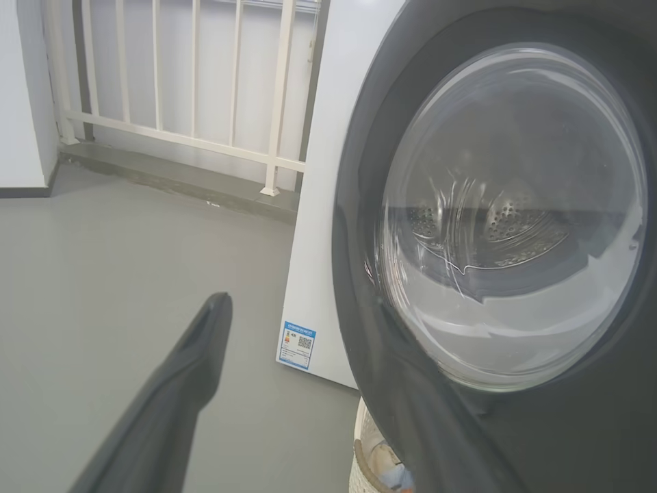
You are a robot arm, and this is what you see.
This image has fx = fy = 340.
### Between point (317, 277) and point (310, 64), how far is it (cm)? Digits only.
106.9

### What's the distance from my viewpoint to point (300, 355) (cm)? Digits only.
68.8

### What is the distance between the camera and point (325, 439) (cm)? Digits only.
59.6

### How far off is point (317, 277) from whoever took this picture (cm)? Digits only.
61.0

